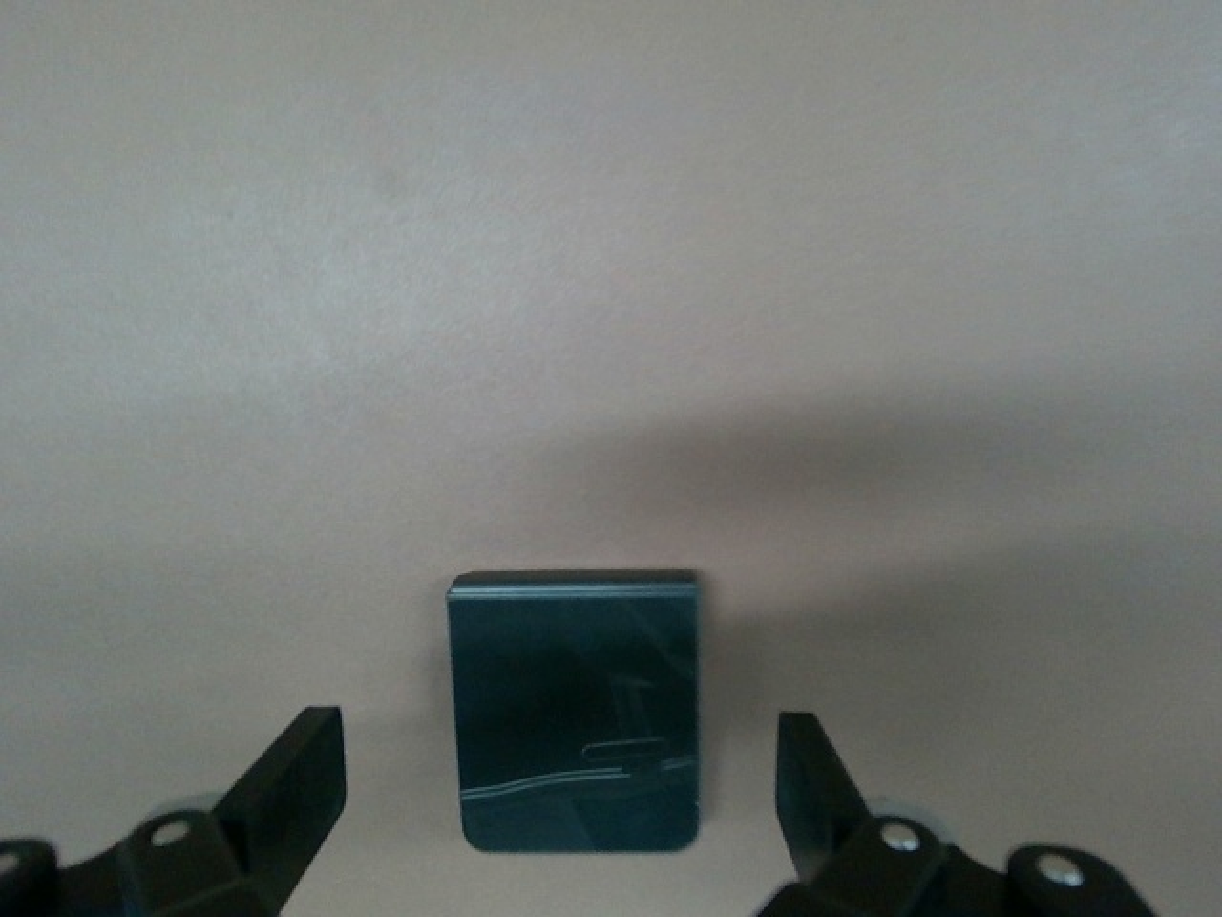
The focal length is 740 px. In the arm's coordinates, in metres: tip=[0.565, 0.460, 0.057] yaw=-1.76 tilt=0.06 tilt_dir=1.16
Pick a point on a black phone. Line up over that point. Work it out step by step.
Black phone: pixel (577, 709)
Spot straight below the gripper: (584, 660)
Offset right in the picture ≈ -0.002 m
Offset up in the picture ≈ -0.015 m
Picture right, in the arm's axes = (cos(yaw), sin(yaw)) = (cos(-1.76), sin(-1.76)) = (-0.188, -0.982)
Picture up, in the arm's axes = (-sin(yaw), cos(yaw)) = (0.982, -0.188)
Move = offset right × picture right + offset up × picture up = -0.002 × (-0.188, -0.982) + (-0.015) × (0.982, -0.188) = (-0.014, 0.005) m
Target = tip + move = (0.565, 0.460) + (-0.014, 0.005) = (0.551, 0.465) m
Distance to move = √((-0.014)² + 0.005²) = 0.015 m
Lined up already (within 0.02 m)? 0.015 < 0.02, so yes
